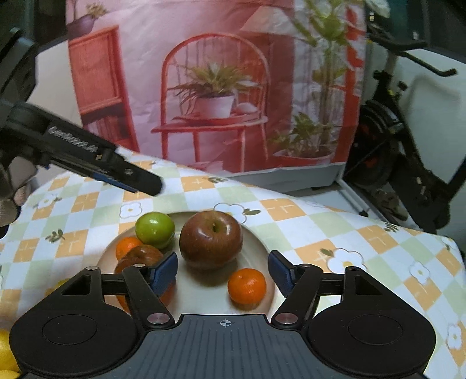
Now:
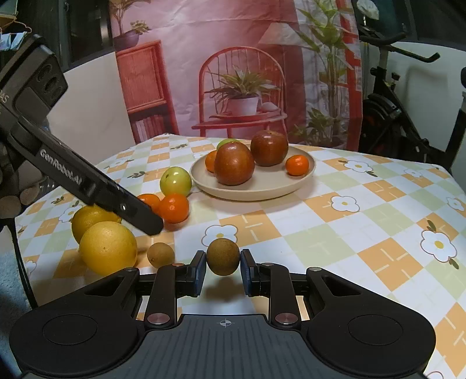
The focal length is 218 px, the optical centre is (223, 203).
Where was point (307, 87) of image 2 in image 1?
[296, 87]
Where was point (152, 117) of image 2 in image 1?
[106, 118]
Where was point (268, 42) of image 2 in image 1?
[253, 29]
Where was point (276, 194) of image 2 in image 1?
hidden
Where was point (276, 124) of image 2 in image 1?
[253, 129]
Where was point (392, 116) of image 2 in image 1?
[391, 130]
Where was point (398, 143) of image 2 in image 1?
[393, 160]
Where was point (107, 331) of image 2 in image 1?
on the gripper
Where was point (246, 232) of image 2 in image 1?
out of view
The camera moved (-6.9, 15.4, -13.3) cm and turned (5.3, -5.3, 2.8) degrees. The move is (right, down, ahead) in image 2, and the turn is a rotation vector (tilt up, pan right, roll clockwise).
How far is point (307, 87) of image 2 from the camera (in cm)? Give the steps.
Same point in image 1: (296, 87)
Lens distortion: too large to triangulate
Depth ≈ 91.0 cm
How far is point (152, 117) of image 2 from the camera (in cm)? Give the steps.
Same point in image 1: (106, 118)
Lens distortion: too large to triangulate
Depth ≈ 87.7 cm
